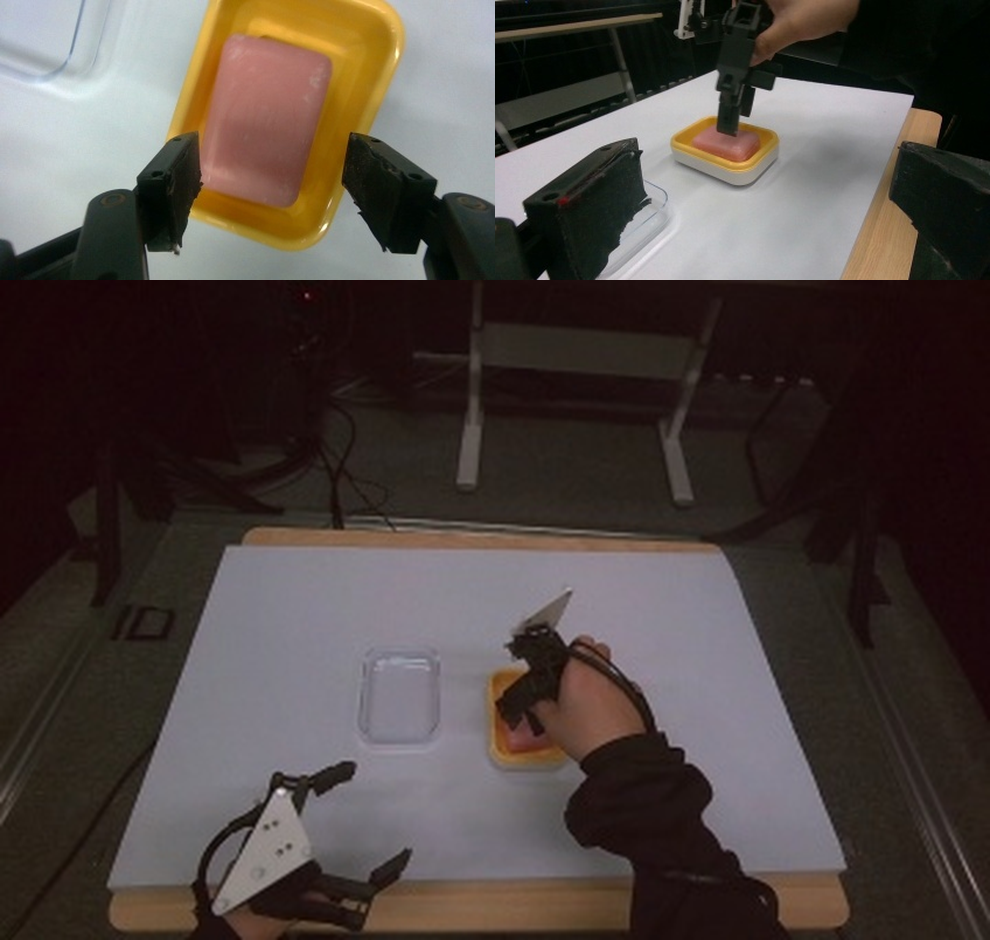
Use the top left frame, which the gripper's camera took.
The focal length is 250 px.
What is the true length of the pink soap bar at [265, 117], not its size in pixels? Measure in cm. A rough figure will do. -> Around 8 cm long.
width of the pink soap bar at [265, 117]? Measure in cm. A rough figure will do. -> That'd be about 5 cm.
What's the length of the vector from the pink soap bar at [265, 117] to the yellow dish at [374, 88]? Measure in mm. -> roughly 53 mm
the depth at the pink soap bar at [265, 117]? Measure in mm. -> Around 116 mm.
